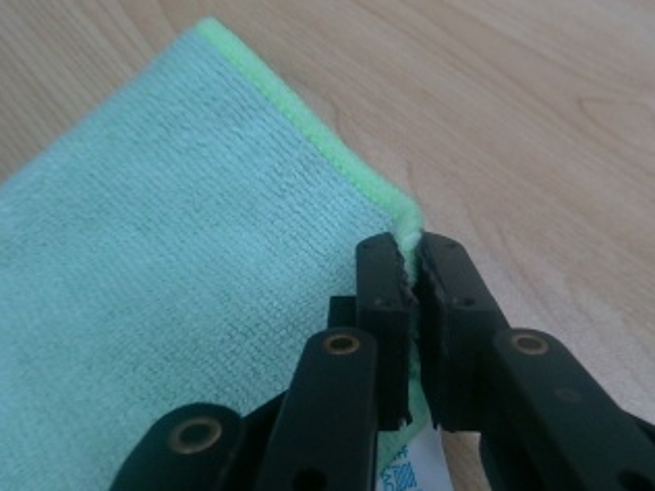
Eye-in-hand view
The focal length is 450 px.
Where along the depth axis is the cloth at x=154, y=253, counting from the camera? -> About 103 mm.
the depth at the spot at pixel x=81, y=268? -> Estimated at 104 mm.
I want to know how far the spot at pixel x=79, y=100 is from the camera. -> Maybe 156 mm.
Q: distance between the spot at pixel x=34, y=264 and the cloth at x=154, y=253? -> Approximately 28 mm.
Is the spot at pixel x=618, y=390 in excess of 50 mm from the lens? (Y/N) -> Y
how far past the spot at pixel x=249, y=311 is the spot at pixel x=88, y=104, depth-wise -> My estimate is 60 mm.
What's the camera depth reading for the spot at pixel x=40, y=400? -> I'd estimate 94 mm.
